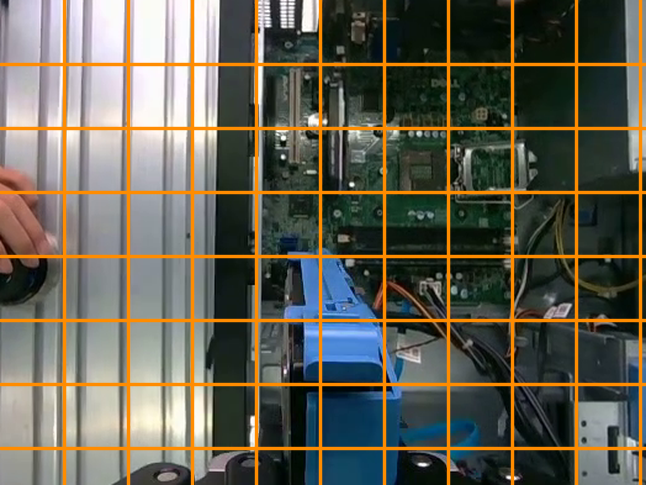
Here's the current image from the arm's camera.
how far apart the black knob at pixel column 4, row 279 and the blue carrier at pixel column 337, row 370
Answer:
39.3 centimetres
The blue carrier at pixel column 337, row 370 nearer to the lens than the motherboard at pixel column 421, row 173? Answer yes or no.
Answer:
Yes
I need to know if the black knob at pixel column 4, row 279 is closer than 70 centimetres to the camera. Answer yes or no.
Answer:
Yes
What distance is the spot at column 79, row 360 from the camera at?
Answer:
44.5 centimetres
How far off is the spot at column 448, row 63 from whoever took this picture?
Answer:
45.9 centimetres
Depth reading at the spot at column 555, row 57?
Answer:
40.3 centimetres
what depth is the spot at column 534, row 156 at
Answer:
43.1 centimetres
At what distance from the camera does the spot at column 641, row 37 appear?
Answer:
32.2 centimetres
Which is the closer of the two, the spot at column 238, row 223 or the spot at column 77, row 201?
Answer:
The spot at column 238, row 223
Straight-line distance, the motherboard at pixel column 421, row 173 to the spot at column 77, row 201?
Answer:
32.2 centimetres
